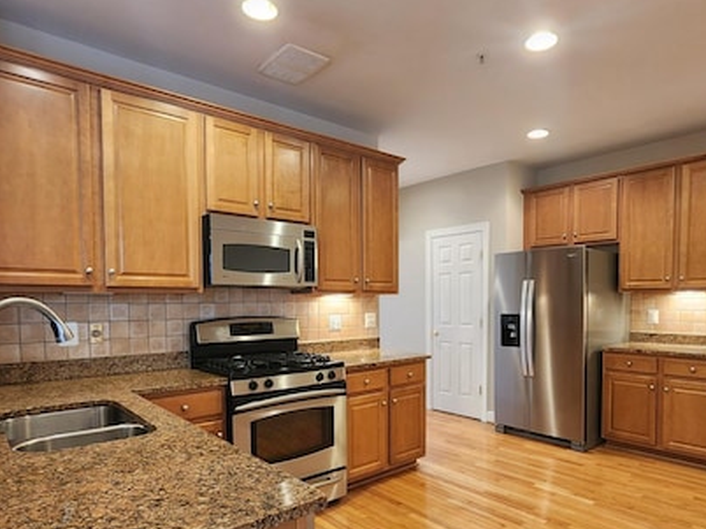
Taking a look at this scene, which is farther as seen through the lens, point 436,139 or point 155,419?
point 436,139

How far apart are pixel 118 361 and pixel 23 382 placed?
44 centimetres

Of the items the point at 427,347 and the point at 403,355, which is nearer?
the point at 403,355

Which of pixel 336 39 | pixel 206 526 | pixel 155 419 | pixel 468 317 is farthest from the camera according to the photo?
pixel 468 317

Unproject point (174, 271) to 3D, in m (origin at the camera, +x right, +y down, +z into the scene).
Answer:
(-0.96, 0.06, 2.77)

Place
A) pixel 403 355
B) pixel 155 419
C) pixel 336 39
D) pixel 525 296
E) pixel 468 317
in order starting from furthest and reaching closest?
pixel 468 317
pixel 525 296
pixel 403 355
pixel 336 39
pixel 155 419

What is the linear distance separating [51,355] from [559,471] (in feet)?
10.8

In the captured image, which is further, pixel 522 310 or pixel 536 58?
pixel 522 310

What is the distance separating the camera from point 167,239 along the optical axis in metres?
2.76

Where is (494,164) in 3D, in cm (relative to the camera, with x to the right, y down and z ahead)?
(142, -97, 490)

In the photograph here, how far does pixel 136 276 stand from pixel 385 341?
3.97m

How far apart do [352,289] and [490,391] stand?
85.1 inches

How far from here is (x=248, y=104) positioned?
3479 mm

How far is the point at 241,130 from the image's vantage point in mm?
3077

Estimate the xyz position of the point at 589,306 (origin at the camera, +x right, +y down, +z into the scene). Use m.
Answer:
(1.93, 0.35, 3.81)

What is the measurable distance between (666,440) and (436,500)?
6.38ft

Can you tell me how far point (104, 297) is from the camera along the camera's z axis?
2843 millimetres

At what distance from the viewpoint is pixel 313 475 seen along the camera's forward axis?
281 centimetres

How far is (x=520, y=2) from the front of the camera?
2316 millimetres

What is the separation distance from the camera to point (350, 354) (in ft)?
12.0

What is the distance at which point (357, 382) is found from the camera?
3136mm

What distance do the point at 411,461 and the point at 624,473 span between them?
1.54m

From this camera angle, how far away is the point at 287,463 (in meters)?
2.71
